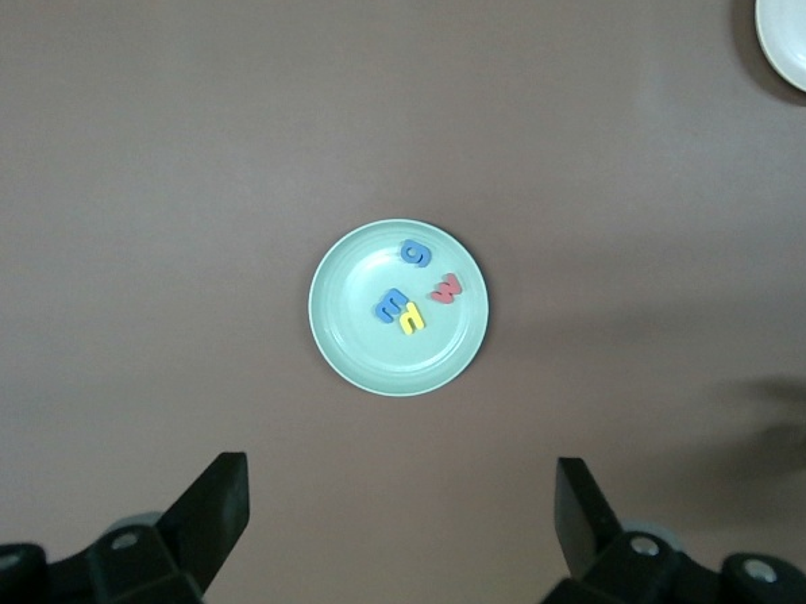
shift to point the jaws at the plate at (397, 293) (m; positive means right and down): -0.034, -0.014
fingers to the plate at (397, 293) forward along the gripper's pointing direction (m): 0.436
